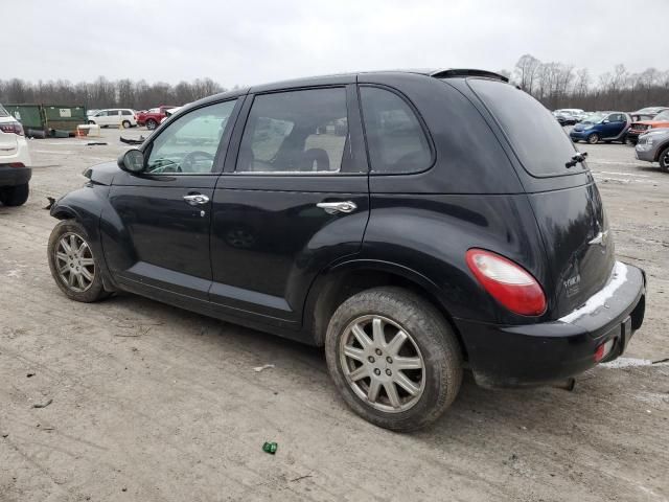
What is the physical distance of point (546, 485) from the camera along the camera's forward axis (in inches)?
93.0

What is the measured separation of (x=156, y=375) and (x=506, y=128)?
8.32 ft

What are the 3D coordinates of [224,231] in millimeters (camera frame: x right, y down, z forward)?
(-693, -122, 3295)

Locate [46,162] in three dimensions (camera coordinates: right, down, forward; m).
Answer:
(-8.72, -2.68, 15.88)

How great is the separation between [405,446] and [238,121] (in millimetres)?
2200

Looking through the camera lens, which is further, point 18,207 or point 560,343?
point 18,207

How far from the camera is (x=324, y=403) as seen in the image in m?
3.03

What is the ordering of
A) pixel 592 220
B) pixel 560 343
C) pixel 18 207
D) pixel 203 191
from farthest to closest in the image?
pixel 18 207 > pixel 203 191 > pixel 592 220 > pixel 560 343

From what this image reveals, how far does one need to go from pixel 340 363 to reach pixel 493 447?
89 centimetres

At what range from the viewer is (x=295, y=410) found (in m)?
2.95

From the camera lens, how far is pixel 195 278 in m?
3.57

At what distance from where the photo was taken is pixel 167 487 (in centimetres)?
234

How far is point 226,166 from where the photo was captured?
3.38m

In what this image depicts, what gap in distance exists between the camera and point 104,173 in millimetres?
4203

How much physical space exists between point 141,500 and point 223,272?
4.80 feet

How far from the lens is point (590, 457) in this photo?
101 inches

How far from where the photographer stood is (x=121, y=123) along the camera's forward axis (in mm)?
45312

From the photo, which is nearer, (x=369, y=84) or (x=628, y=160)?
(x=369, y=84)

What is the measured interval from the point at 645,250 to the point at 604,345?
179 inches

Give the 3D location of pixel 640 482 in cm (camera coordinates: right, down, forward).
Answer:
(139, 105, 238)

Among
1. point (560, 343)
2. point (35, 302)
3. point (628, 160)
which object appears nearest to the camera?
point (560, 343)

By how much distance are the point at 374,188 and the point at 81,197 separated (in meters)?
2.78
